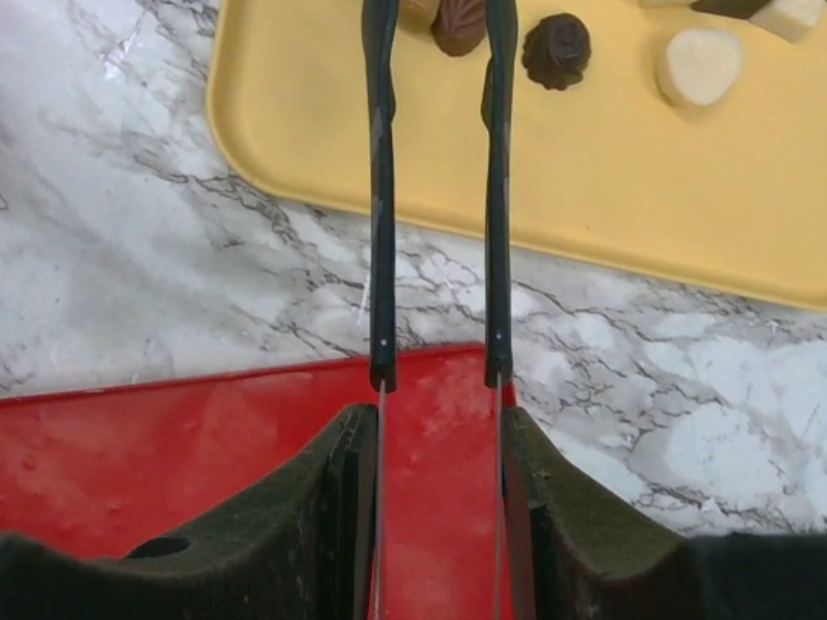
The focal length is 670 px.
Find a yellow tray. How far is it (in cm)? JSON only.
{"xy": [740, 197], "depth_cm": 30.0}
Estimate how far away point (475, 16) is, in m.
0.256
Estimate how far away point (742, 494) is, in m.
0.322
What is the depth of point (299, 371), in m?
0.275
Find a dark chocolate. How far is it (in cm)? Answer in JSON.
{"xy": [556, 48], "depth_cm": 26.2}
